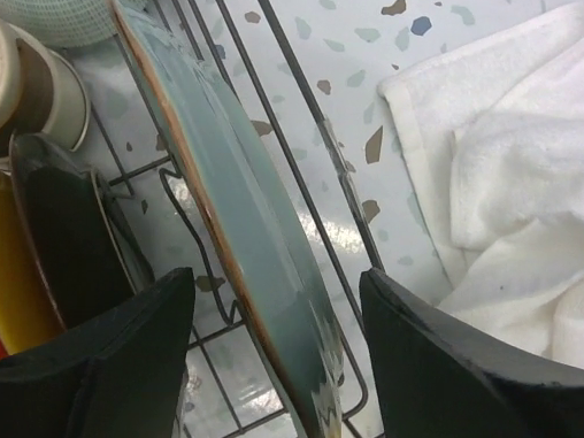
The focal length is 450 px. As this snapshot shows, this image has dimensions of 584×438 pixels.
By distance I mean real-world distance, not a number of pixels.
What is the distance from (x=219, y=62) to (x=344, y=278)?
0.547 feet

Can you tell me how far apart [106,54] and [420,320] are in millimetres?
272

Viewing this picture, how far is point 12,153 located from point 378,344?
14.0 cm

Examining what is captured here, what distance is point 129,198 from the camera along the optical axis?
11.23 inches

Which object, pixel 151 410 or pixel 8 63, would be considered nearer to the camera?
pixel 151 410

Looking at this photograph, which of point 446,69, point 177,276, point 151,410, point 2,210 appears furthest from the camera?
point 446,69

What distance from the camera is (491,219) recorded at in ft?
0.943

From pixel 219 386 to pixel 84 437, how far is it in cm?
24.6

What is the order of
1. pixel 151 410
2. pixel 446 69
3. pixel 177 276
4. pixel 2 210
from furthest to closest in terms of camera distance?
pixel 446 69, pixel 2 210, pixel 177 276, pixel 151 410

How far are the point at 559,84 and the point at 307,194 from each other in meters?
0.194

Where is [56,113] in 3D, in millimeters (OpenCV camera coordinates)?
(-122, -55, 230)

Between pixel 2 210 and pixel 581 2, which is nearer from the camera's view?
pixel 2 210

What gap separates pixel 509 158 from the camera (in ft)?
0.901

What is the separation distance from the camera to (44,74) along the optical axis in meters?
0.215

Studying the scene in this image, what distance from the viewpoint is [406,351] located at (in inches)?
3.69

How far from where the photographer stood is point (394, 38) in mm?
316

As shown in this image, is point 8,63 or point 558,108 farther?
point 558,108

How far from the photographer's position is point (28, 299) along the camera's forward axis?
0.501 feet

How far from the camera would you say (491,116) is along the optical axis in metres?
0.311

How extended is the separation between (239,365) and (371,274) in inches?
7.48

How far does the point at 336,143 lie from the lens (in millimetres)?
309

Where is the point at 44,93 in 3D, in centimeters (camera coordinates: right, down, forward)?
(-12.0, -6.1, 21.4)

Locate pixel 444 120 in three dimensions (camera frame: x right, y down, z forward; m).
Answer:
(0.105, -0.068, 0.314)
